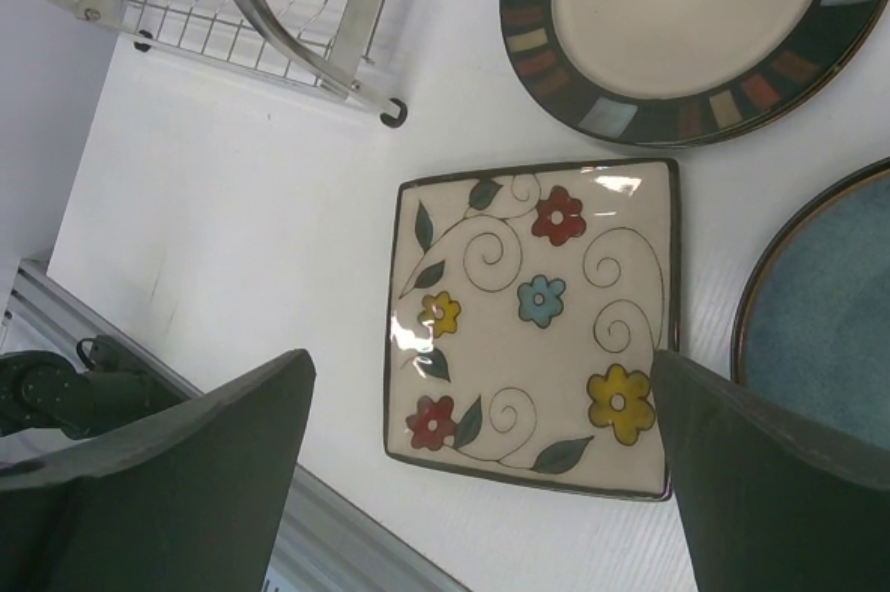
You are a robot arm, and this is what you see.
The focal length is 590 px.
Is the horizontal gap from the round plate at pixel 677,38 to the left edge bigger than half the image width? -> Yes.
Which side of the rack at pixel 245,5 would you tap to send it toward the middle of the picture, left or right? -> Left.
